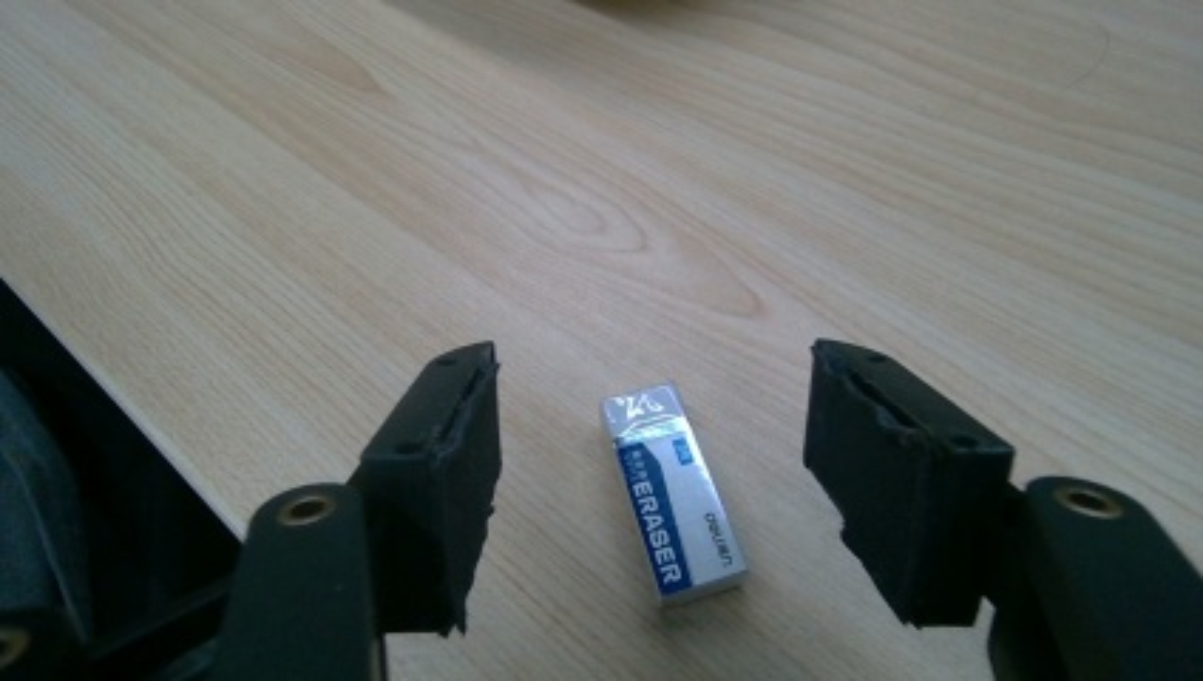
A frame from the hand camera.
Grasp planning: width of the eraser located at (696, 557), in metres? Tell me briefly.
In reality, the eraser located at (696, 557) is 0.017 metres wide.

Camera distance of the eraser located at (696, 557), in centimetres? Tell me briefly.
The range from the camera to the eraser located at (696, 557) is 11.7 centimetres.

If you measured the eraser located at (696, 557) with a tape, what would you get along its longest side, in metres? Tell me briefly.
Lengthwise, the eraser located at (696, 557) comes in at around 0.043 metres.

